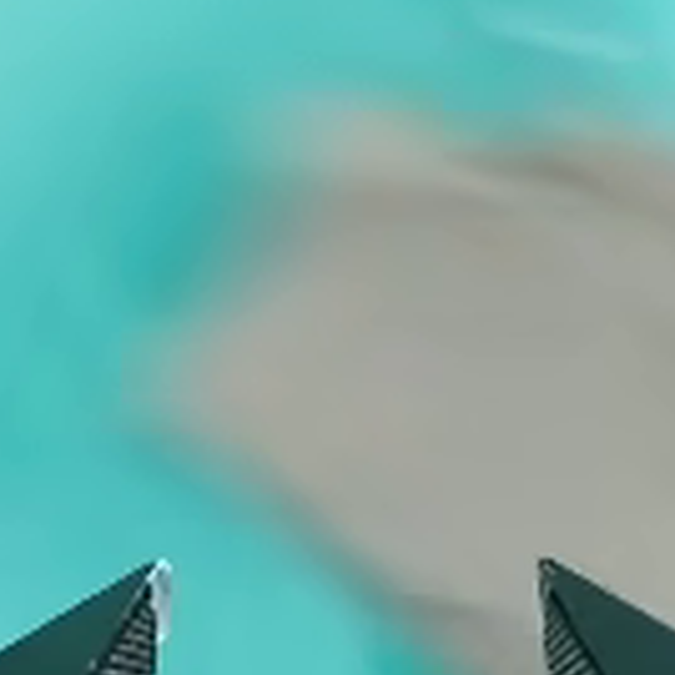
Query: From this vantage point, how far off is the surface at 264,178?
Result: ~476 mm
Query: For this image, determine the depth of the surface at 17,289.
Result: ~469 mm
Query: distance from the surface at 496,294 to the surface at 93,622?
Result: ~336 mm
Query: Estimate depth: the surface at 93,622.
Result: ~138 mm
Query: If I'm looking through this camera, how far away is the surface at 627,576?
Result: ~428 mm
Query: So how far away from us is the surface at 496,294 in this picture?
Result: ~458 mm
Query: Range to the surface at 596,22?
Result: ~482 mm
